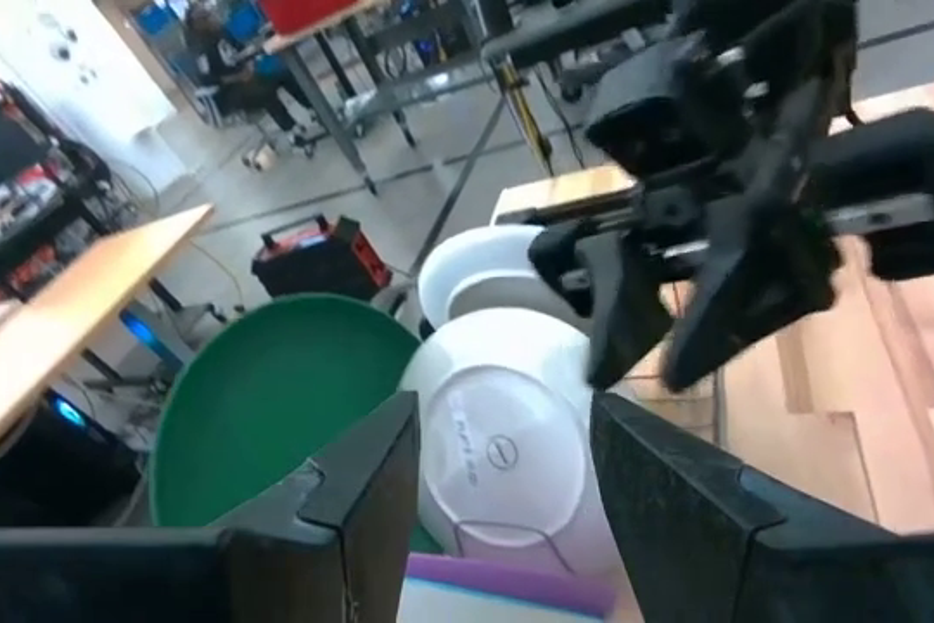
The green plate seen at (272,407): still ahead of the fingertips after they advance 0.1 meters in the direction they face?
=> yes
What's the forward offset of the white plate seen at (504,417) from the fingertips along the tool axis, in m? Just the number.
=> 0.250
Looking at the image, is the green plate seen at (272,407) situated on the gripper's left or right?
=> left
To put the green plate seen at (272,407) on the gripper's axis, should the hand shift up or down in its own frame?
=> down
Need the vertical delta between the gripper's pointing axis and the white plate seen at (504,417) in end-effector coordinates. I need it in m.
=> down by 0.146
